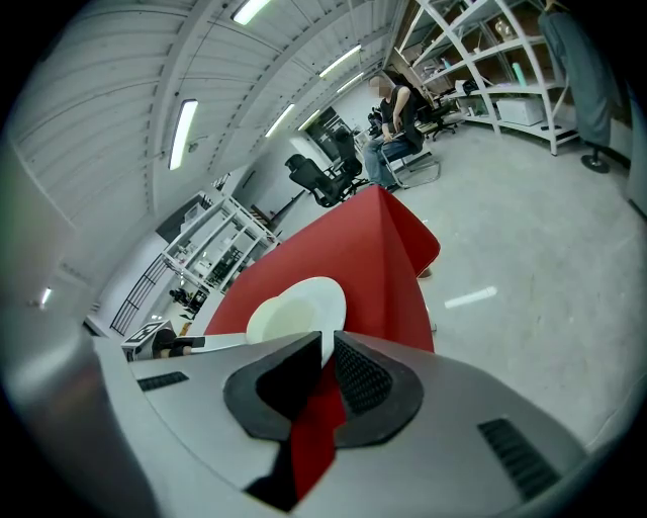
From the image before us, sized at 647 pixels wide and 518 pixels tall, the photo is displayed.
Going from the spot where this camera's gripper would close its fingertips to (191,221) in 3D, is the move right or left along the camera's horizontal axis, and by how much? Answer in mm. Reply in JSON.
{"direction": "left", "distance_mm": 2517}

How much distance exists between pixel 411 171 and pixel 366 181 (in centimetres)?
79.2

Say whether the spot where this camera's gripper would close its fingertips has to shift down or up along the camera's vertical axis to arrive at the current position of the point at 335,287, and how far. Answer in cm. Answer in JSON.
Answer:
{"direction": "up", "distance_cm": 2.9}

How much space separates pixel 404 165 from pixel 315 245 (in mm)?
2050

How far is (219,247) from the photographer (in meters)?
2.56

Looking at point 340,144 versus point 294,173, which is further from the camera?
point 340,144

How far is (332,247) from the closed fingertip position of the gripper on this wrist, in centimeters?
13.8

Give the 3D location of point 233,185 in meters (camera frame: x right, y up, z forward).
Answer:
(-2.942, 2.276, 3.939)

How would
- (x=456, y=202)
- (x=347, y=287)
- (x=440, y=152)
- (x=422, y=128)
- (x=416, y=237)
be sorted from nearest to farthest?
(x=347, y=287) → (x=416, y=237) → (x=456, y=202) → (x=440, y=152) → (x=422, y=128)

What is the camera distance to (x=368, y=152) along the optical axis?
4.244 feet

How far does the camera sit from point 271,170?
3.89 meters

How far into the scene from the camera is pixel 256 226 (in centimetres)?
321.6

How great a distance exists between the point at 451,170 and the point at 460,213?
70.4cm

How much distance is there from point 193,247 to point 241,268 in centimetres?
92.7

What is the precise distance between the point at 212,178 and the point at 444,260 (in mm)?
4385

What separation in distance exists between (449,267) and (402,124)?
1.24 m

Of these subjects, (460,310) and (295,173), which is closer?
(460,310)

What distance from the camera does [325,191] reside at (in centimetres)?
170.2

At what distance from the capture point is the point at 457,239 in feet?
2.52

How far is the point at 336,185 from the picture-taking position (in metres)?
1.66

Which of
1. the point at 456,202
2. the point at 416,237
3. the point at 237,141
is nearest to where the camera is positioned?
the point at 416,237

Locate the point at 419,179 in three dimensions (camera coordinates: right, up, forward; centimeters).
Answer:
(95.3, 86.5, 139.2)

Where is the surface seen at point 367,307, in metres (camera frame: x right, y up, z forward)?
(0.029, -0.036, 0.115)

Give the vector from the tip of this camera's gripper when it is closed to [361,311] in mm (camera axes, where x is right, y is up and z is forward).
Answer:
(32, 13, 10)

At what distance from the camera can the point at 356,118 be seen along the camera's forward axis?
355.9 cm

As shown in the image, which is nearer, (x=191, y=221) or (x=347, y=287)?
(x=347, y=287)

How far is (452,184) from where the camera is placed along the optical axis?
1.04 meters
